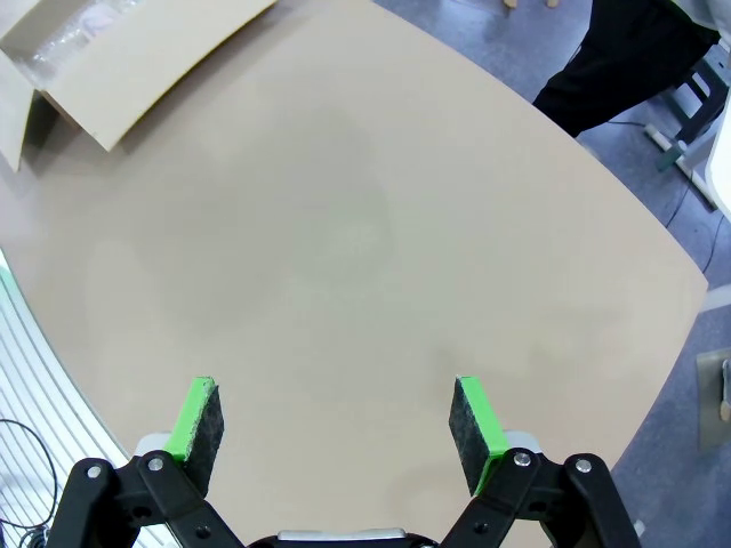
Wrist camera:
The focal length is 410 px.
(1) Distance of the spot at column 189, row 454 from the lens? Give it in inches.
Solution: 3.9 inches
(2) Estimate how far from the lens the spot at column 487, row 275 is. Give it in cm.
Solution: 39.5 centimetres
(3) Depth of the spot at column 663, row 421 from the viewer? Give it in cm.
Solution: 119.4 centimetres
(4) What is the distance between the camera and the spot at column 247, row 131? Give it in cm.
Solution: 42.1 centimetres
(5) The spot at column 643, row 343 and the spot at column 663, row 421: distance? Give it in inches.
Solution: 48.4 inches
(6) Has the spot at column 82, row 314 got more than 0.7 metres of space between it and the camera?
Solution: no
